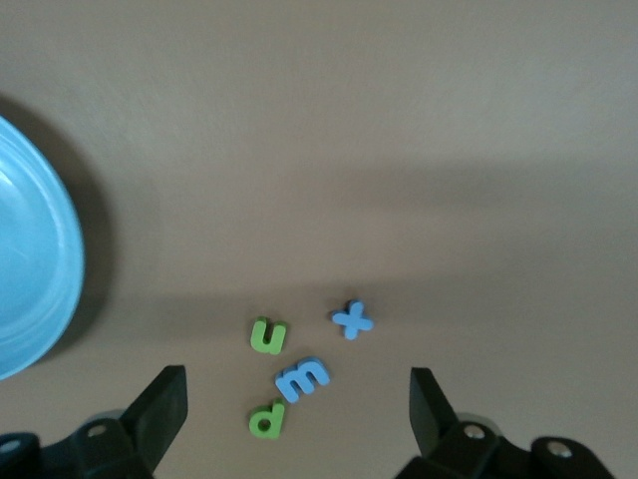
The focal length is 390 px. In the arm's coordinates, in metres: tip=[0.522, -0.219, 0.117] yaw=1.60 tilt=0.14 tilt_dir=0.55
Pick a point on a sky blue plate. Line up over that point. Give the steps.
Sky blue plate: at (41, 235)
Where the gripper would land: (296, 295)
Offset right in the image ≈ -0.167 m
Offset up in the image ≈ 0.052 m
Image right, in the arm's axes = (cos(yaw), sin(yaw)) = (cos(1.60), sin(1.60)) = (-0.029, 1.000)
Image up, in the arm's axes = (-sin(yaw), cos(yaw)) = (-1.000, -0.029)
Move = offset right × image right + offset up × image up = -0.167 × (-0.029, 1.000) + 0.052 × (-1.000, -0.029) = (-0.047, -0.169) m
Target = tip + move = (0.522, -0.219) + (-0.047, -0.169) = (0.475, -0.388) m
Length of the move = √((-0.047)² + (-0.169)²) = 0.175 m
Lined up before the move (within 0.02 m)? 0.175 ≥ 0.02, so no
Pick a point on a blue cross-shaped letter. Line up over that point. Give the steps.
Blue cross-shaped letter: at (353, 319)
Where the gripper would land: (296, 295)
Offset right in the image ≈ 0.040 m
Offset up in the image ≈ -0.018 m
Image right, in the arm's axes = (cos(yaw), sin(yaw)) = (cos(1.60), sin(1.60)) = (-0.029, 1.000)
Image up, in the arm's axes = (-sin(yaw), cos(yaw)) = (-1.000, -0.029)
Move = offset right × image right + offset up × image up = 0.040 × (-0.029, 1.000) + (-0.018) × (-1.000, -0.029) = (0.017, 0.041) m
Target = tip + move = (0.522, -0.219) + (0.017, 0.041) = (0.539, -0.178) m
Length of the move = √(0.017² + 0.041²) = 0.044 m
Lined up before the move (within 0.02 m)? 0.044 ≥ 0.02, so no
